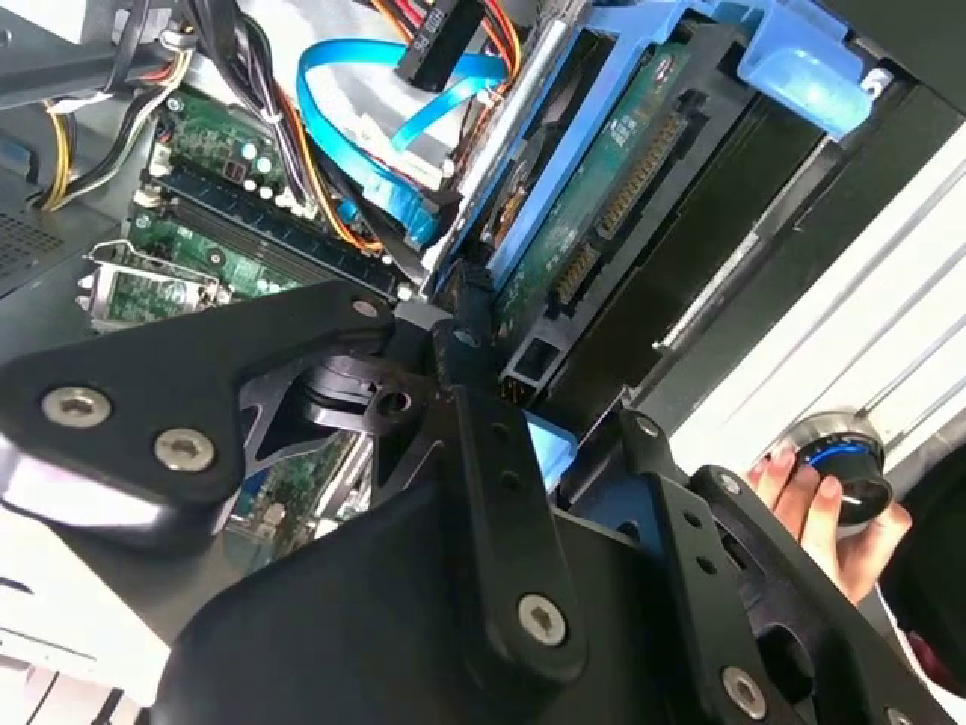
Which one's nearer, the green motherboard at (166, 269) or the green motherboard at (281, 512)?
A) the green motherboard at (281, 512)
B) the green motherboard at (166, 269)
B
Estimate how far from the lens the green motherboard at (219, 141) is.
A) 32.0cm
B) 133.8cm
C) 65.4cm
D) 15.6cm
A
